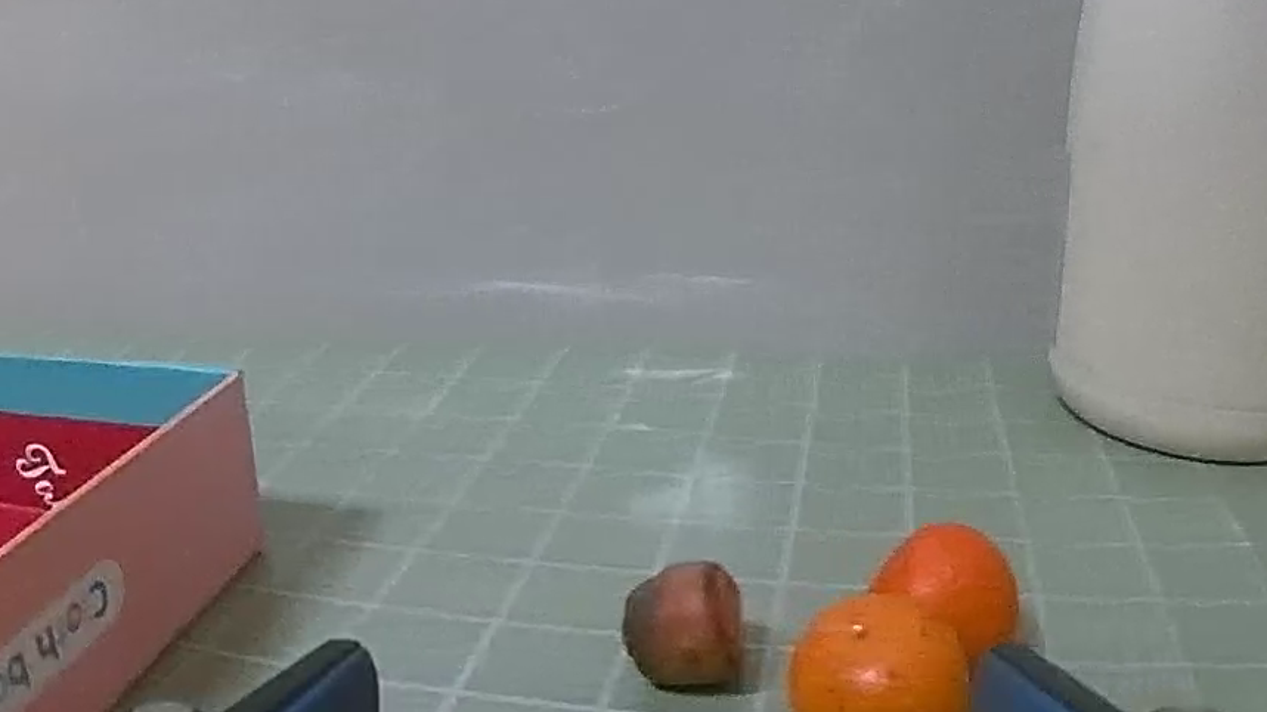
[request] Centered and lined up on top of the small brown fruit at (x=685, y=631), would the white thermos jug extend past both ends of it?
[reply] yes
[request] If the photo is rotated 90 degrees clockwise, which ends up farther right: the small brown fruit at (x=685, y=631) or the white thermos jug?
[reply] the white thermos jug
[request] Say the box at (x=79, y=504) is blown rightward. Does it drift toward the edge or the middle of the image?
[reply] the middle
[request] If this photo were rotated 180 degrees, would the white thermos jug end up left of centre?
[reply] yes
[request] Would denying that the white thermos jug is to the right of the small brown fruit at (x=685, y=631) be a mistake?
[reply] yes
[request] If the robot must push one through a tight opening, which is the safer choice, the small brown fruit at (x=685, y=631) or the white thermos jug?
[reply] the small brown fruit
